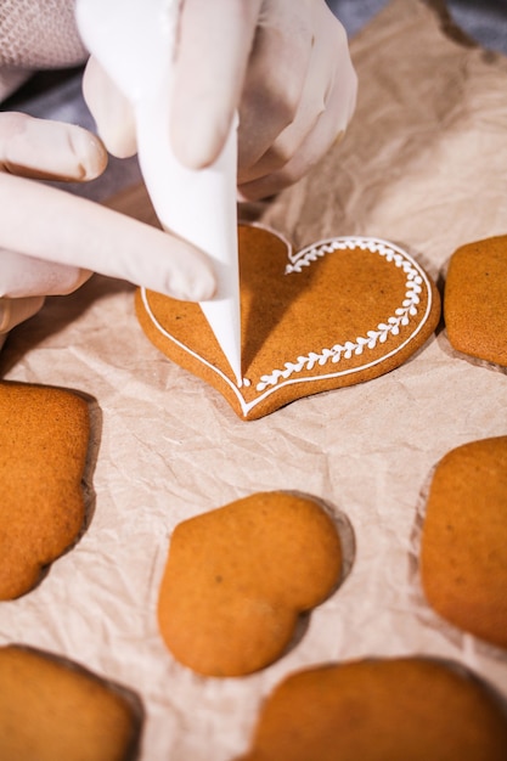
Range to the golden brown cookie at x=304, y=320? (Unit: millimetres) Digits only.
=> 340
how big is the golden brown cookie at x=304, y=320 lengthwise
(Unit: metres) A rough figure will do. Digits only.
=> 0.09
